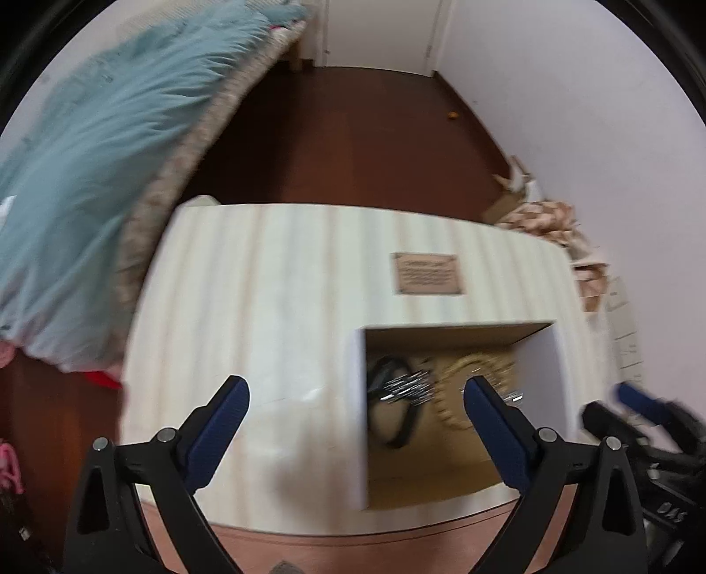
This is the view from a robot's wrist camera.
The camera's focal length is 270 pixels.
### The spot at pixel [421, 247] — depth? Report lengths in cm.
29.2 centimeters

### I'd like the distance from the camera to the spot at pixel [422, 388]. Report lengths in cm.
21.0 centimeters

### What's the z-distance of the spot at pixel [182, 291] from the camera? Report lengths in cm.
24.6 centimeters

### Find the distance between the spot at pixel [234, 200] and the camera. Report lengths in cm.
86.6 centimeters

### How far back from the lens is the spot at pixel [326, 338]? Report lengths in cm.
24.3 centimeters

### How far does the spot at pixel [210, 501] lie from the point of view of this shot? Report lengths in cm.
16.7 centimeters

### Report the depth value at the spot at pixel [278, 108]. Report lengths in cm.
116.1 centimeters

